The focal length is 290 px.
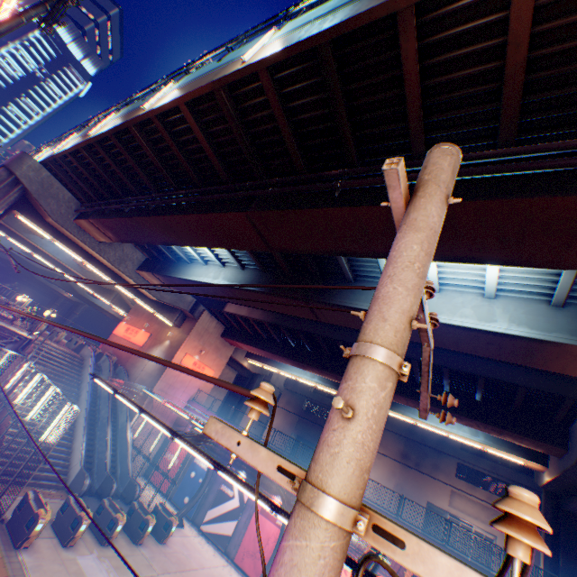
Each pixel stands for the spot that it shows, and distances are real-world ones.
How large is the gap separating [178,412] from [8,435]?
10.6 m

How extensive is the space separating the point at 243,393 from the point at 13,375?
27287 mm

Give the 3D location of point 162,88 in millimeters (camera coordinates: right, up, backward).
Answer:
(-5395, 8566, -12375)

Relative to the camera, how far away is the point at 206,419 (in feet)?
58.6

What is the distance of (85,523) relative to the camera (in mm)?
13234

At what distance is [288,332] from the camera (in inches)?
981

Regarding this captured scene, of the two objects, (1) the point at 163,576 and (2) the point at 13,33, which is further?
(2) the point at 13,33

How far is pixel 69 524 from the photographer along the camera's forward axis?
44.1ft

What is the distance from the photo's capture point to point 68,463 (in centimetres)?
1827

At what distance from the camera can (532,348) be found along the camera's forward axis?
9.34 metres

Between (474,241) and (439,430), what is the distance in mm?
21790

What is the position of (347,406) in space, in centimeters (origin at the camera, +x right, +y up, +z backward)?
(21, -43, -105)

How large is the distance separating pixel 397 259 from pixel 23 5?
4551 inches

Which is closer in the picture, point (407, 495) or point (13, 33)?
point (407, 495)

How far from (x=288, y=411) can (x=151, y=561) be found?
3170 centimetres

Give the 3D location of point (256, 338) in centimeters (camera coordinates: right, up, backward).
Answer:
(-317, -496, -2859)

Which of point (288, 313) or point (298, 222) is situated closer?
point (298, 222)

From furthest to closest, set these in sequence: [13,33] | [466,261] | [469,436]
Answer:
[13,33] → [469,436] → [466,261]

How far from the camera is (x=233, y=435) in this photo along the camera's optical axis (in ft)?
4.70

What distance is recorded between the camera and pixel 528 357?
32.2 feet

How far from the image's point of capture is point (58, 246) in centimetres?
3041

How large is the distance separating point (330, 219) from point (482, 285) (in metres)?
6.11

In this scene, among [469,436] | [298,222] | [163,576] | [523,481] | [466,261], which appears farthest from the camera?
[523,481]
